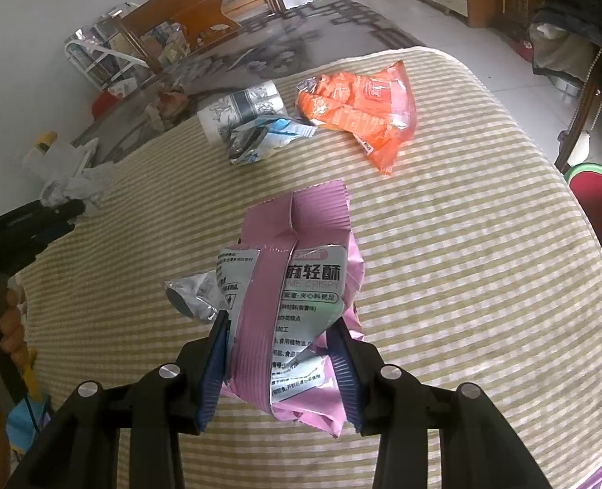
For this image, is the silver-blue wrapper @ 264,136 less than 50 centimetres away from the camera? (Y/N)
Y
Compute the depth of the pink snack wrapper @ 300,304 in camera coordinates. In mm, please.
105
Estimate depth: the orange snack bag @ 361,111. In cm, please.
21.0
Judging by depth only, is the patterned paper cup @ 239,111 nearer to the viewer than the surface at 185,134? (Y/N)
Y
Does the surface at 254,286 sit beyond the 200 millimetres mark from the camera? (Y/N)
N
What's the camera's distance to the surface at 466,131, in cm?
21.6
